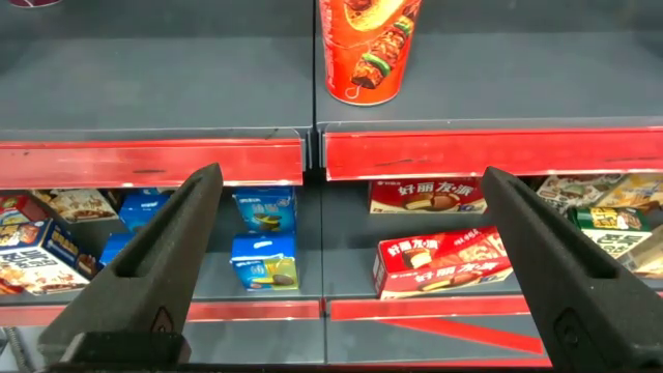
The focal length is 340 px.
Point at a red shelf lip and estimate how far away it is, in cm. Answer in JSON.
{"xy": [259, 161], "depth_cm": 28.3}
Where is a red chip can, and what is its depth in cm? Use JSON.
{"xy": [367, 25], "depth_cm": 24.1}
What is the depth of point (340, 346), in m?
0.800
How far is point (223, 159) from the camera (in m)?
0.280
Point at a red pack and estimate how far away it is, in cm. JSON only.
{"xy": [440, 262], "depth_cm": 52.2}
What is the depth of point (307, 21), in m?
0.376
